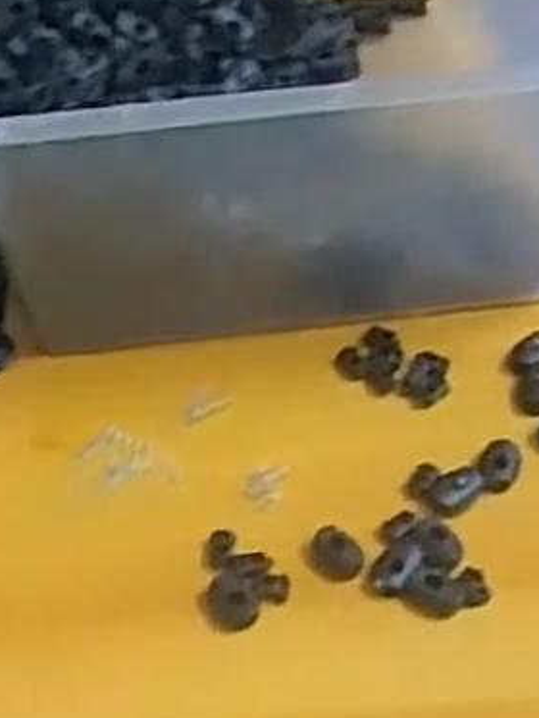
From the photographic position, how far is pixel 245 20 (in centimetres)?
67.3

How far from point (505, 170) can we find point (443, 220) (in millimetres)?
65

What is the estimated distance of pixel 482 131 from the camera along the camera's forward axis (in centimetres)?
69.3

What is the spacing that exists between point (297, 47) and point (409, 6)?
98 millimetres

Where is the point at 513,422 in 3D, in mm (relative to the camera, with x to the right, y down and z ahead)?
(102, 27, 566)

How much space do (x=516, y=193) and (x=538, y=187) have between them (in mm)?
13

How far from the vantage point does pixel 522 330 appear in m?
0.606

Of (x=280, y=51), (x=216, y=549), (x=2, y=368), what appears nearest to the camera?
(x=216, y=549)

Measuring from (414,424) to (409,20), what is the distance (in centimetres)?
29.8

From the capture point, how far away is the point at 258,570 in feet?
1.650

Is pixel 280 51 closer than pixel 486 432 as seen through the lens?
No

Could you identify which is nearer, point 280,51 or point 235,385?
point 235,385

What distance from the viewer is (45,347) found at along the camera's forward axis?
22.99 inches

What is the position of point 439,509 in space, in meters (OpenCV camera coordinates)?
(0.068, 0.061, 0.535)

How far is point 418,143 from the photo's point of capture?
26.43 inches

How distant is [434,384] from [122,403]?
13.5 cm

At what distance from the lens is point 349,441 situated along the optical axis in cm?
56.5

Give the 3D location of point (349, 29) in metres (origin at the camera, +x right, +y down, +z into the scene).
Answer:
(0.042, -0.177, 0.746)

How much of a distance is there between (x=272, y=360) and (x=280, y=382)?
1.1cm

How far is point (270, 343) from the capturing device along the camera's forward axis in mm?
593

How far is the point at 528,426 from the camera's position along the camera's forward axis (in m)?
0.563

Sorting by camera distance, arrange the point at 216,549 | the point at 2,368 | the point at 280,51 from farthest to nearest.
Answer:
the point at 280,51 → the point at 2,368 → the point at 216,549
